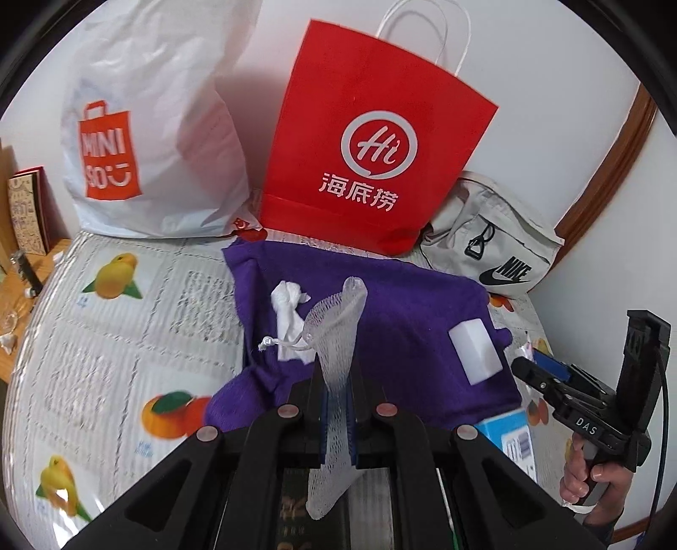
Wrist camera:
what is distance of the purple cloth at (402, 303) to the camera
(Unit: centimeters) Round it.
Around 33 centimeters

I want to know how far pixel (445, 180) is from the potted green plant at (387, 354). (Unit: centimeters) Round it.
Not in frame

